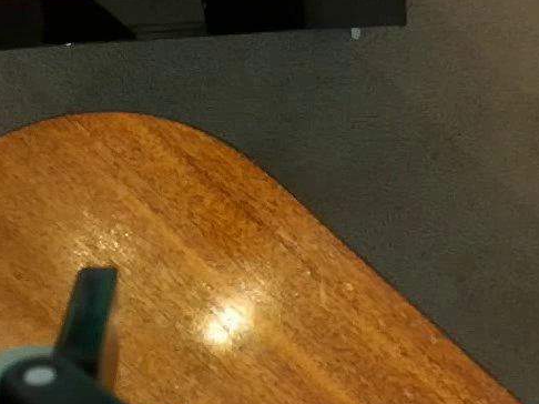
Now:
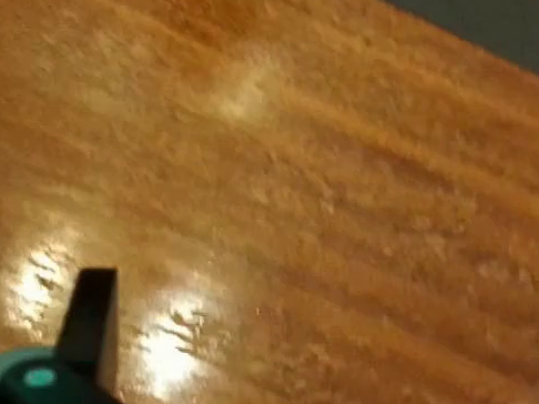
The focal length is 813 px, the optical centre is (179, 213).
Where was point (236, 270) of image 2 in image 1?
out of view
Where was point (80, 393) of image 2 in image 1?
on the gripper
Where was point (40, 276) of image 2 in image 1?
out of view
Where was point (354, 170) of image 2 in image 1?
out of view
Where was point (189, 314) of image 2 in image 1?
out of view
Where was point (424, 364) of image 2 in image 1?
out of view
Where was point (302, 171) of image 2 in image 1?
out of view
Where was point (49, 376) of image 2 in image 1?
on the gripper
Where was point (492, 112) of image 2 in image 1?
out of view
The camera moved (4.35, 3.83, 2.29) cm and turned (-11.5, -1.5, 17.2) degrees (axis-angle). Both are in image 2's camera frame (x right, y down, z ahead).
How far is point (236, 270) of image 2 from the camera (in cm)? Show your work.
In image 1: out of view, so can't triangulate
Depth by eye ≈ 48.9 cm
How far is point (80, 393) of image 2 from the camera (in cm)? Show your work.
In image 1: it moves with the camera, so can't triangulate
Depth by eye ≈ 11.1 cm
